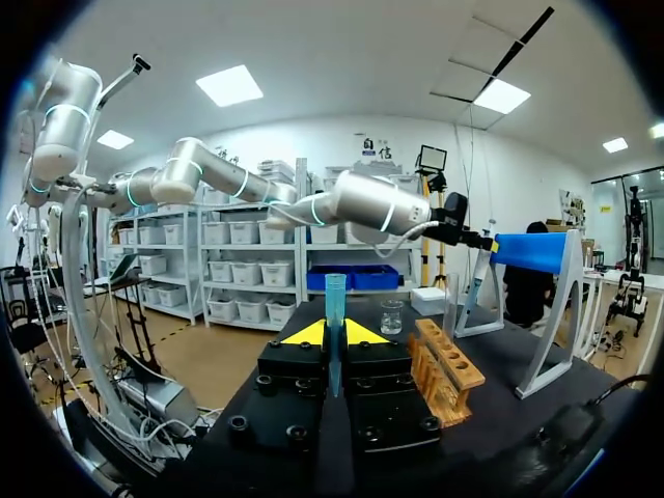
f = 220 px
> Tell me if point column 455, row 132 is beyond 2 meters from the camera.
Yes
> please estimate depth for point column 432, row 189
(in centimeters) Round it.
220 centimeters
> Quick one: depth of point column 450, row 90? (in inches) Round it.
69 inches
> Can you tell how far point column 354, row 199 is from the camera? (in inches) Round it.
16 inches
